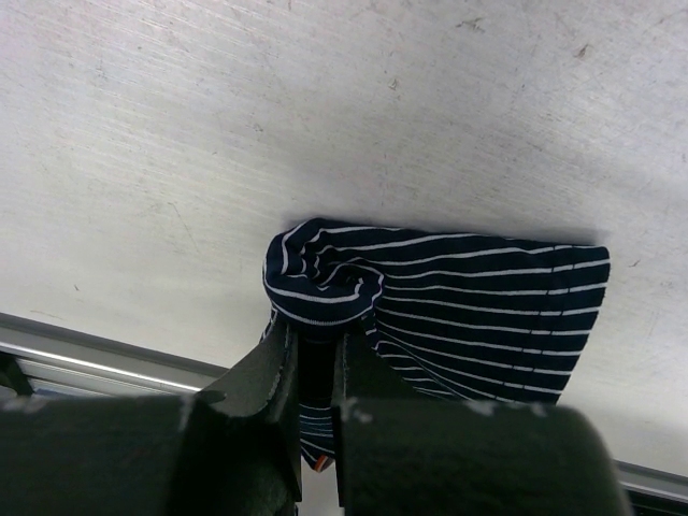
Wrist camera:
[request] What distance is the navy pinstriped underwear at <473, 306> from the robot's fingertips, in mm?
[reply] Straight-line range from the fingertips to the navy pinstriped underwear at <473, 306>: 50 mm.
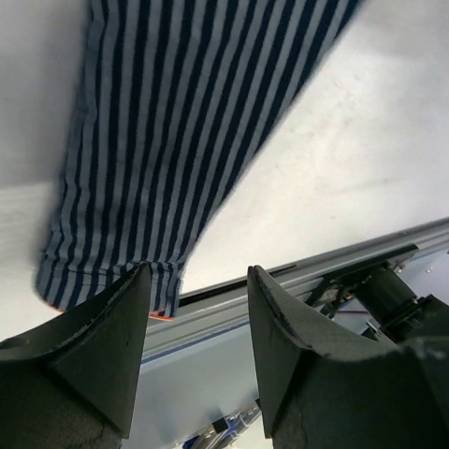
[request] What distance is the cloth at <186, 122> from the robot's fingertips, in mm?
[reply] Straight-line range from the fingertips to the cloth at <186, 122>: 59 mm.
